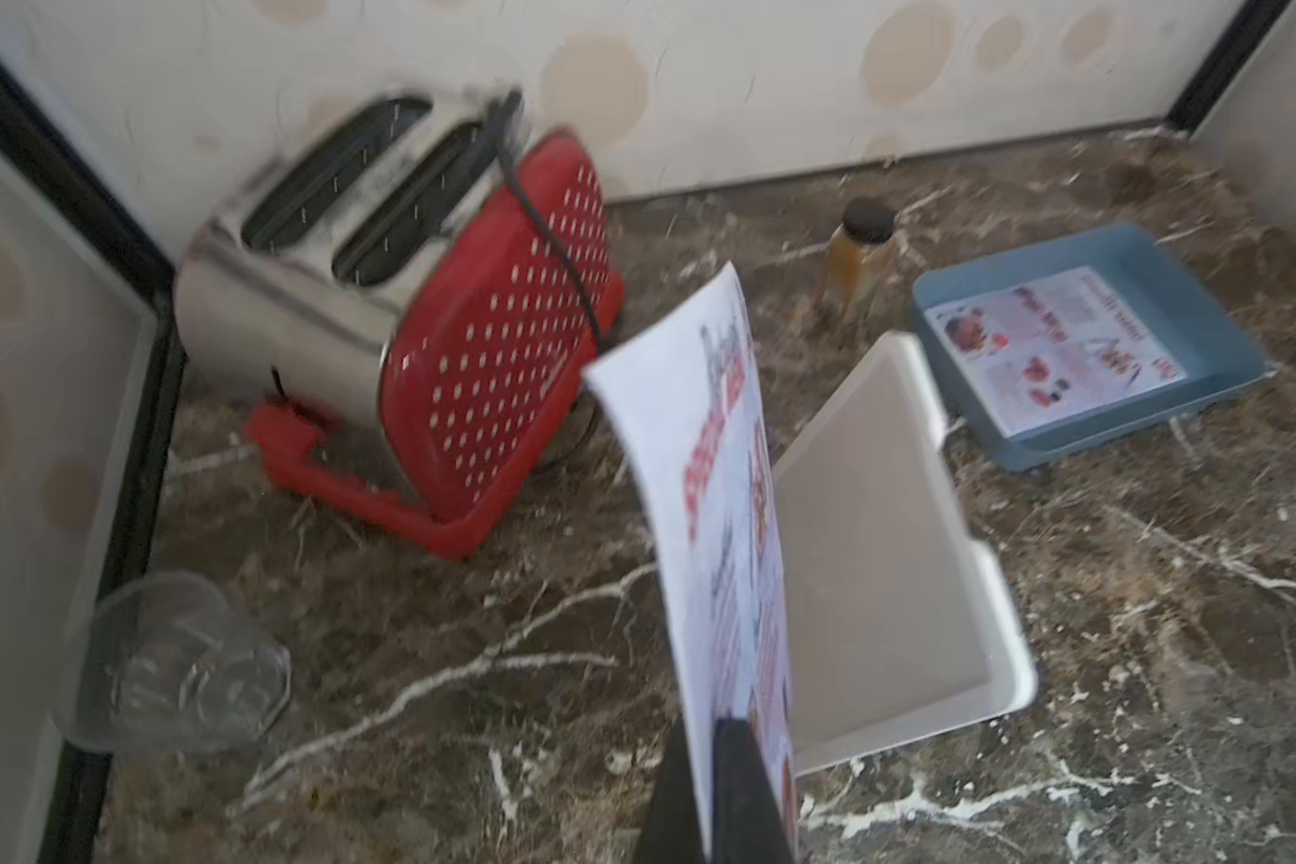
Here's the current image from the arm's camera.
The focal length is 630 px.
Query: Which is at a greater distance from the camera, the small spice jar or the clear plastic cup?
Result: the small spice jar
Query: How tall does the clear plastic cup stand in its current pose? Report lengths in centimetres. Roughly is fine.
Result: 8 cm
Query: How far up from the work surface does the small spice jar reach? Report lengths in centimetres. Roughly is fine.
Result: 11 cm
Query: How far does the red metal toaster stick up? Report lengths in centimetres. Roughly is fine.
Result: 20 cm
